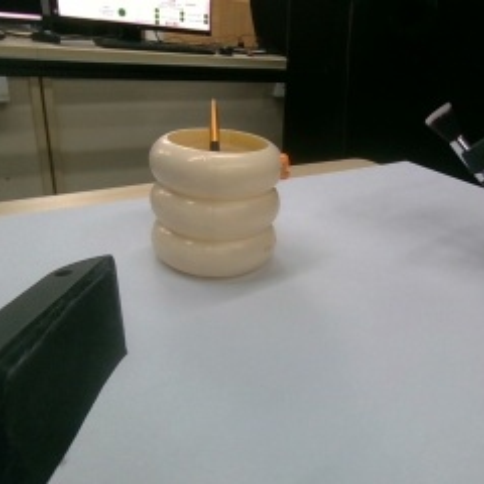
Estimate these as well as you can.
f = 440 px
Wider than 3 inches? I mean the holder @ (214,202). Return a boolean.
true
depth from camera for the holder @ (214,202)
12.4 inches
